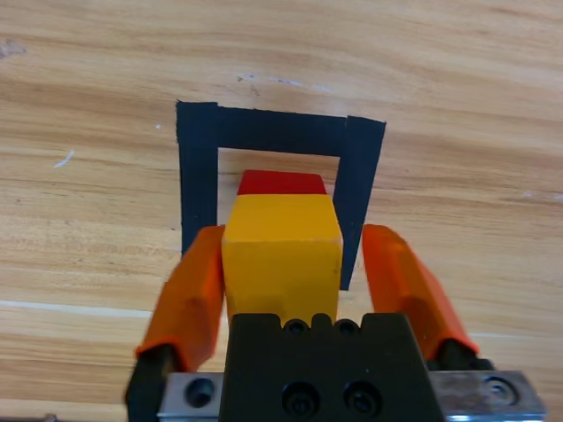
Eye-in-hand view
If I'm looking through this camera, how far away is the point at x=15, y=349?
It's roughly 231 millimeters from the lens.
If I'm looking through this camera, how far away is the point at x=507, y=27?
It's roughly 155 millimeters from the lens.
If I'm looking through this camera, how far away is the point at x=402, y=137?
It's roughly 175 millimeters from the lens.
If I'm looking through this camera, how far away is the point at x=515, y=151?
It's roughly 178 millimeters from the lens.
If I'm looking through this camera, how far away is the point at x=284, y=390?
It's roughly 66 millimeters from the lens.
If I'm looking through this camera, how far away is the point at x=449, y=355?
It's roughly 89 millimeters from the lens.
